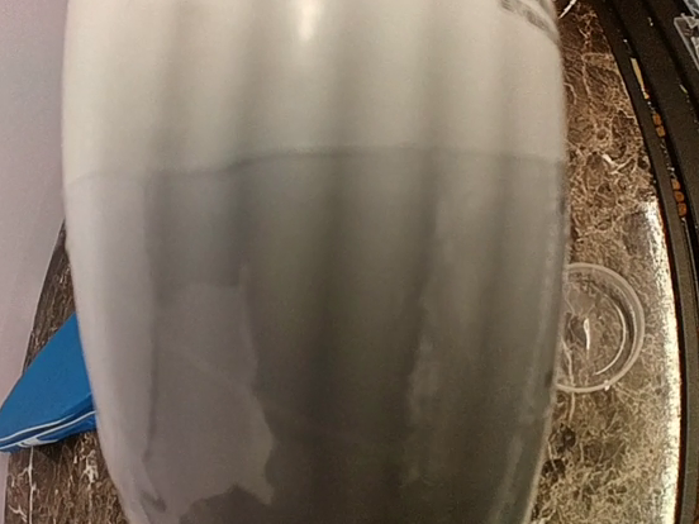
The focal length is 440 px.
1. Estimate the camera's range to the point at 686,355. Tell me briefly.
Around 17.1 cm.
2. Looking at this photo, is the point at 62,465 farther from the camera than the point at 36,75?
no
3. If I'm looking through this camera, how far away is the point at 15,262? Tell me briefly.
Depth: 51.4 cm.
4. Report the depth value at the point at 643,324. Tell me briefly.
About 18.8 cm.
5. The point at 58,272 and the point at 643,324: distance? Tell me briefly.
That's roughly 63.7 cm.
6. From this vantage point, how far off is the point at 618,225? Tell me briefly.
21.2 cm.
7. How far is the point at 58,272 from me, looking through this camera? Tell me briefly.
About 50.6 cm.
